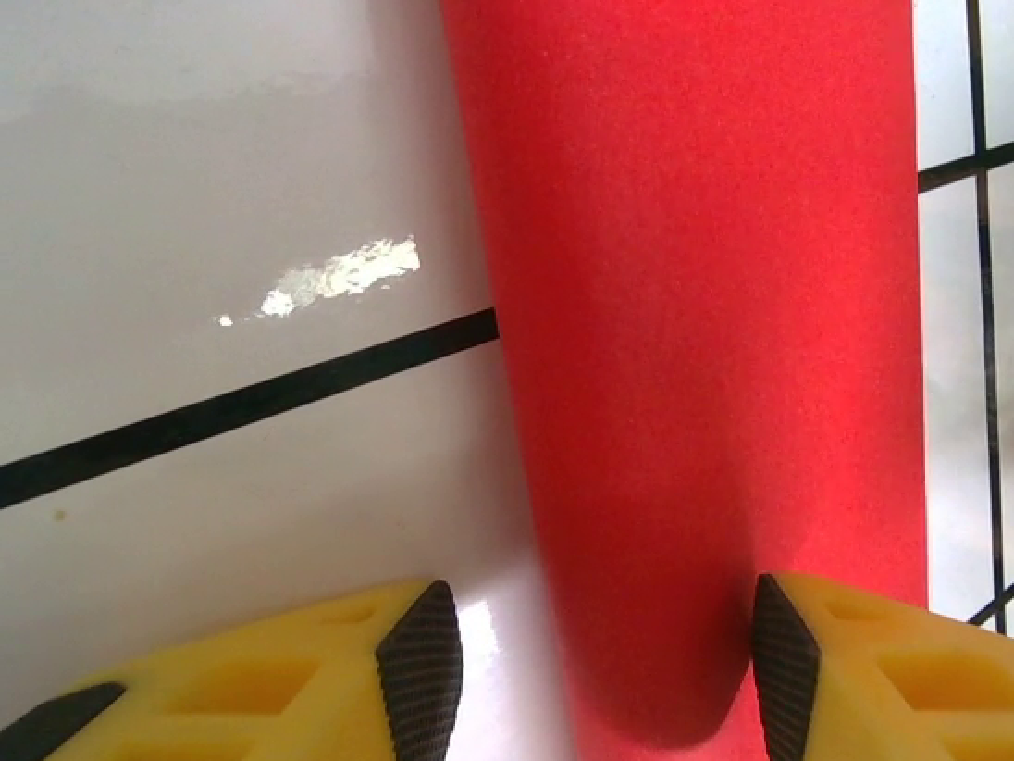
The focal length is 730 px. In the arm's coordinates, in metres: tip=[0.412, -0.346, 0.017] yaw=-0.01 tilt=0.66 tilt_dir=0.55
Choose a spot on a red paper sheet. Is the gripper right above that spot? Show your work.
Red paper sheet: at (685, 60)
Going straight down, the gripper lands at: (599, 604)
Gap right in the image ~ 0.006 m
Gap up in the image ~ 0.067 m
Image right, in the arm's axes = (cos(yaw), sin(yaw)) = (cos(-0.01), sin(-0.01)) = (1.000, -0.010)
Image up, in the arm's axes = (-sin(yaw), cos(yaw)) = (0.010, 1.000)
Move = gap right * image right + gap up * image up = 0.006 * (1.000, -0.010) + 0.067 * (0.010, 1.000) = (0.007, 0.067) m
New position = tip + move = (0.412, -0.346) + (0.007, 0.067) = (0.419, -0.279) m
Length of the move = sqrt(0.007**2 + 0.067**2) = 0.067 m
Lined up (within 0.02 m)? 0.067 >= 0.02, so no
